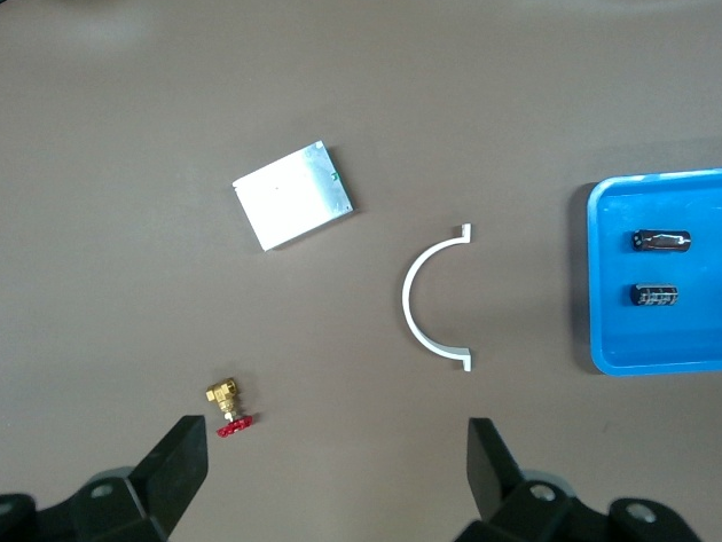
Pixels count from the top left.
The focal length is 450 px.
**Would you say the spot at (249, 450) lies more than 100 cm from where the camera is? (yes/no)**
no

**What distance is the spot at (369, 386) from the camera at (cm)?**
approximately 63.7 cm

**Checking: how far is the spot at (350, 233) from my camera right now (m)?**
approximately 0.618 m

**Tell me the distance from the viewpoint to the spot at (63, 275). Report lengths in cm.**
approximately 64.5 cm

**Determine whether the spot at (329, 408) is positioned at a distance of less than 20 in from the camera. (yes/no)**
no

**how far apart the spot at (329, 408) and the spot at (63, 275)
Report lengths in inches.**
approximately 17.0 in

